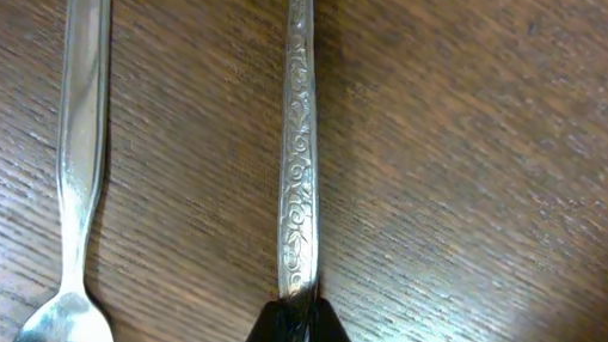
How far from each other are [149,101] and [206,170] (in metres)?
0.02

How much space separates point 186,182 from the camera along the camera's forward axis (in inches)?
3.49

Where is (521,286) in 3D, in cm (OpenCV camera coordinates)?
(5.4, 2.9, 9.6)

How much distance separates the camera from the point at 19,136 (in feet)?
0.28

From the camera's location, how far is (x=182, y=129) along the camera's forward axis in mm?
85

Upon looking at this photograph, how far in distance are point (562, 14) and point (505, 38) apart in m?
0.01

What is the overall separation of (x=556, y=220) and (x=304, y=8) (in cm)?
7.5

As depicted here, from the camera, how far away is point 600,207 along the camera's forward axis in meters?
0.09

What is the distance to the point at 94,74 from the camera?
0.08 m

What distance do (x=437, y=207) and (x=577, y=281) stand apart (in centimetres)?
4.2

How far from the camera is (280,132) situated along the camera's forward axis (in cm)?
8.5

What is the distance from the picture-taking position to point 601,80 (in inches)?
3.25

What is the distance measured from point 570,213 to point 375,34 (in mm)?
62

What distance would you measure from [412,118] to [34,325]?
0.10 metres

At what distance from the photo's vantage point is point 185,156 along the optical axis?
0.09 meters

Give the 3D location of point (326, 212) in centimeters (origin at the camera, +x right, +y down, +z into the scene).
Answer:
(0.5, 1.0, 9.0)

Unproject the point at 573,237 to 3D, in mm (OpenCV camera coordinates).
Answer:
(65, 16, 92)

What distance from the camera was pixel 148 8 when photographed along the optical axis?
79mm
